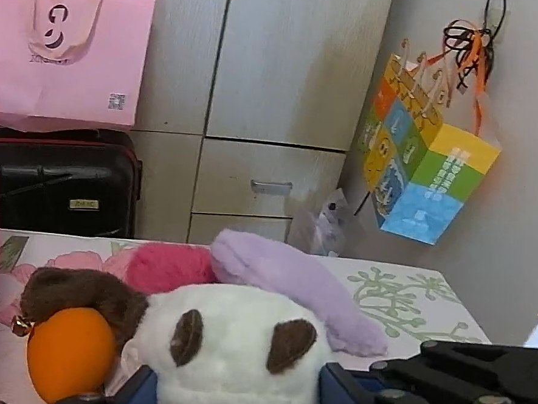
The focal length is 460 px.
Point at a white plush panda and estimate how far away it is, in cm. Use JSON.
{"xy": [231, 374], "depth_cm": 14.0}
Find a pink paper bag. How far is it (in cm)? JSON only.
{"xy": [61, 52], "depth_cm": 64.7}
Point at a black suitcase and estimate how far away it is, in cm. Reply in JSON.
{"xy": [61, 193], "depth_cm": 68.7}
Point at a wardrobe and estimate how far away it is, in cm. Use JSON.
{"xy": [292, 16], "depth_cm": 80.9}
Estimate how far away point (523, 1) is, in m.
0.486
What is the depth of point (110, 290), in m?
0.193
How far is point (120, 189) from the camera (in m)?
0.720
